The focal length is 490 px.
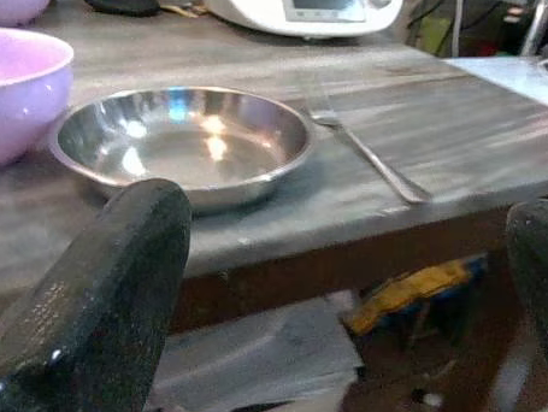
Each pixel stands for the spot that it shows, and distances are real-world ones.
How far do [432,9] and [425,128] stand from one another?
57.6 centimetres

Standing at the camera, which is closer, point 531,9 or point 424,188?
point 424,188

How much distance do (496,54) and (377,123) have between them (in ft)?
1.67

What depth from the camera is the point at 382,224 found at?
11.55 inches

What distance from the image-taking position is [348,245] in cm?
28.9

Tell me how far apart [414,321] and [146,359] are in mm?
989

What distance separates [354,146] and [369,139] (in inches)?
0.81

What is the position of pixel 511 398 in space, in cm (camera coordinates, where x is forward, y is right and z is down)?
(58.6, 29.0, 23.5)

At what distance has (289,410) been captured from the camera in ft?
2.50

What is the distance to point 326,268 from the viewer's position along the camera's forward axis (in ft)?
0.97

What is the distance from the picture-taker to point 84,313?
6.3 centimetres

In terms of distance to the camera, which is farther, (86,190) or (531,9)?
(531,9)

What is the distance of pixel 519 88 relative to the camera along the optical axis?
0.55 metres

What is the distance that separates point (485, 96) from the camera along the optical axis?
19.62 inches

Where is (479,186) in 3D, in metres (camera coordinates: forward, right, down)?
(0.326, 0.142, -0.013)

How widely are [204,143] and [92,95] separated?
13.3 centimetres

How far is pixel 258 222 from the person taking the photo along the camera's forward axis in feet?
0.90

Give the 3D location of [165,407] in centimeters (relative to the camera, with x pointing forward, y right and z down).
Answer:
(67.4, -14.0, 26.4)

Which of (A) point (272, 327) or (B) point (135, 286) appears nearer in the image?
(B) point (135, 286)

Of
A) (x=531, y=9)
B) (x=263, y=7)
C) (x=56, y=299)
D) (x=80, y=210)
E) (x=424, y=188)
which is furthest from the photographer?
(x=531, y=9)

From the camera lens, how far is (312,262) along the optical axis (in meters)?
0.28

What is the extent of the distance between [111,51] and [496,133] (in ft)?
1.32

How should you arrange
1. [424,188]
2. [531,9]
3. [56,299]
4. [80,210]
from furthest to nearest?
[531,9]
[424,188]
[80,210]
[56,299]
